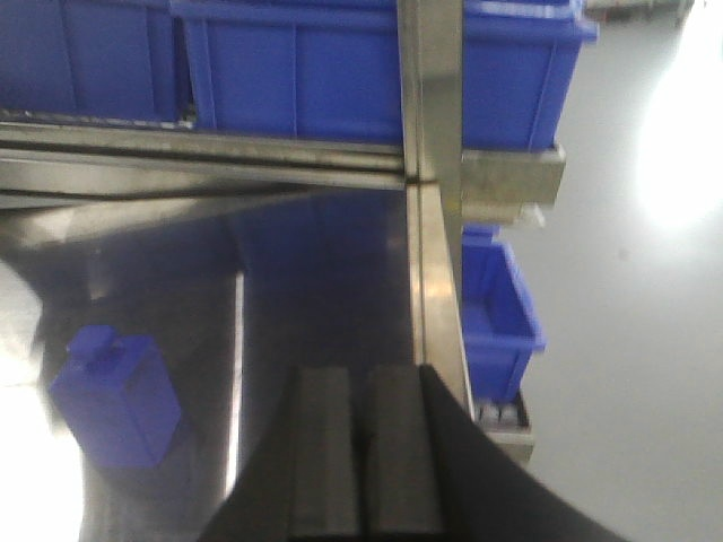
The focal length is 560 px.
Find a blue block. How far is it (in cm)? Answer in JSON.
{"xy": [111, 392], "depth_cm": 30.2}
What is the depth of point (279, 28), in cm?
62.6
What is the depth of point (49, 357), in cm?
43.5
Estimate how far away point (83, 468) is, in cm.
34.0
